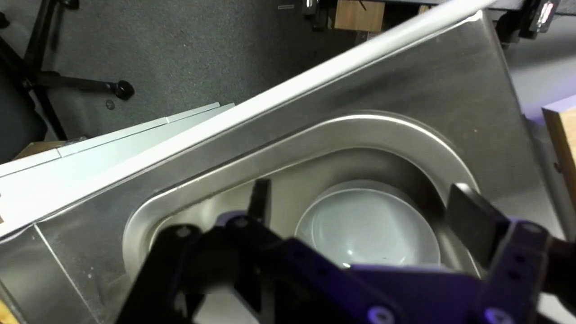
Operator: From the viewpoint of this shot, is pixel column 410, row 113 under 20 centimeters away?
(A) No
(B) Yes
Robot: A
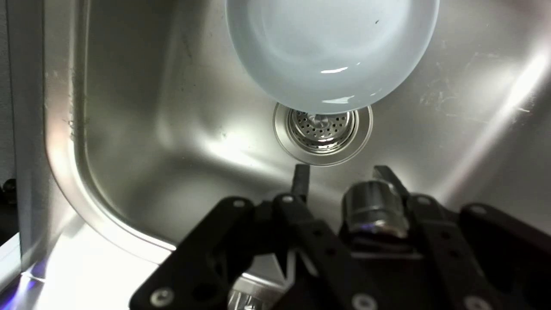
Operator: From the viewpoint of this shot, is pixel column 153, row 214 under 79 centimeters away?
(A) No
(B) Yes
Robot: B
